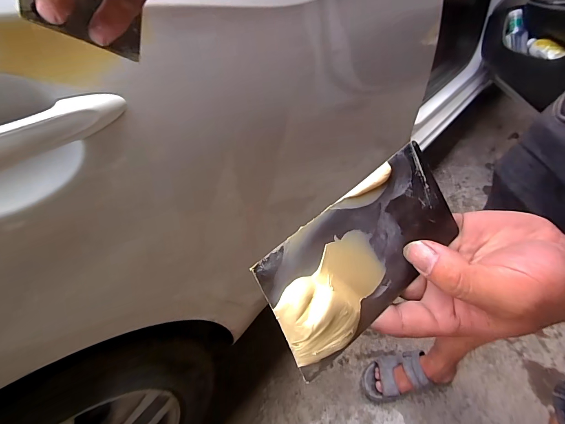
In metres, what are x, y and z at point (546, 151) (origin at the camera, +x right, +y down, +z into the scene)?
(0.341, -0.078, 0.410)

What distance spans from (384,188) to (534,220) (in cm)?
10.3

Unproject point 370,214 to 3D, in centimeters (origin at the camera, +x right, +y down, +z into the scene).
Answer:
(5.2, 0.2, 18.7)

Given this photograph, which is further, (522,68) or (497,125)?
(497,125)

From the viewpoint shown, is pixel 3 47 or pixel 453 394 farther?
pixel 453 394

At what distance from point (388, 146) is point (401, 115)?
123 millimetres

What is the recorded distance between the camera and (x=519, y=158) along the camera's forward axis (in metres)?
0.447

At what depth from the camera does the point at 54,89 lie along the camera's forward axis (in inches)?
10.10

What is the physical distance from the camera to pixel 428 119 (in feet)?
4.253

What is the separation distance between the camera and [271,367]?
0.894 m

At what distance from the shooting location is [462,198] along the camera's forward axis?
1.416 metres

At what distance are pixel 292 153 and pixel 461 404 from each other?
87.4cm

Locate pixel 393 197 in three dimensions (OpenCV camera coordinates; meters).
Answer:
(0.068, -0.009, 0.193)

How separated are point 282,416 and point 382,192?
0.860m

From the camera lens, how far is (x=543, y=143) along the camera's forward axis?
0.413 m

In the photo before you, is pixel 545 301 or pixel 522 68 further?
pixel 522 68

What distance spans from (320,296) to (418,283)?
7.7cm

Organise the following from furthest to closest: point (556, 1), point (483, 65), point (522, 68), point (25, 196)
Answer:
1. point (483, 65)
2. point (522, 68)
3. point (556, 1)
4. point (25, 196)

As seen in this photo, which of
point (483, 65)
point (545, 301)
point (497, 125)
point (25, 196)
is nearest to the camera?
point (545, 301)

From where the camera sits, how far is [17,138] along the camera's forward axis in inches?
8.93

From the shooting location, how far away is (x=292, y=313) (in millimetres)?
166

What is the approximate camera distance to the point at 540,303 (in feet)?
0.524

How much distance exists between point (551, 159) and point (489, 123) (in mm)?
1690
